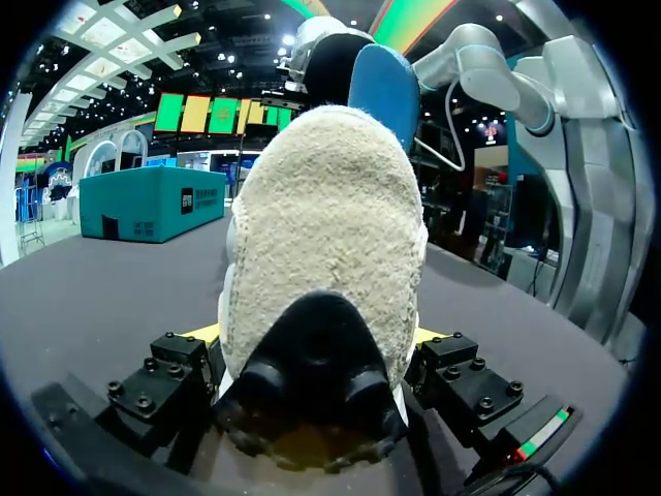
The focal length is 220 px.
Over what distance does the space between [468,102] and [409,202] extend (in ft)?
19.81

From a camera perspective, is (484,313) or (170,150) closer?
(484,313)

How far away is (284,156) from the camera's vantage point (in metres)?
0.06

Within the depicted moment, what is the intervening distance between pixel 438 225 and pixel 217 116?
18.551 ft

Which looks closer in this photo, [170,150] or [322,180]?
[322,180]

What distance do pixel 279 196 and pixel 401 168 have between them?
0.126 feet

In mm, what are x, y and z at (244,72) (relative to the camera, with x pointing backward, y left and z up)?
(-4220, 2156, 4731)

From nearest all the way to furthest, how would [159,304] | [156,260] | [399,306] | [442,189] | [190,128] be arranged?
[399,306], [159,304], [156,260], [442,189], [190,128]

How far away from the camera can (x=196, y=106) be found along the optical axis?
4.27 metres

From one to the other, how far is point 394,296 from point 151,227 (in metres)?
0.41

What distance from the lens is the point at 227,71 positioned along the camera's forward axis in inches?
162.10

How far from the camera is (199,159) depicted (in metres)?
4.65

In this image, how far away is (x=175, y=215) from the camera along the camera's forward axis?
35.1 centimetres

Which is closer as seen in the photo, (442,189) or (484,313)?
(484,313)

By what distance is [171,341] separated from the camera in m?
0.06

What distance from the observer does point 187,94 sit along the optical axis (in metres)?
4.06

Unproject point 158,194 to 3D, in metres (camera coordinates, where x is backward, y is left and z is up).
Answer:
(-0.291, 0.286, 0.091)

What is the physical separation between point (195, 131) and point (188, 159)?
2.603ft

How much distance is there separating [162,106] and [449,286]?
7.24 metres

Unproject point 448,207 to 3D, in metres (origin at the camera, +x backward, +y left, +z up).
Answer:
(-2.373, -1.552, 0.502)

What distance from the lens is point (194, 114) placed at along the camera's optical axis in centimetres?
432.5

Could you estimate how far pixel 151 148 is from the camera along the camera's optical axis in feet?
13.94

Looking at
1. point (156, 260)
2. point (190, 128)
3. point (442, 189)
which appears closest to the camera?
point (156, 260)
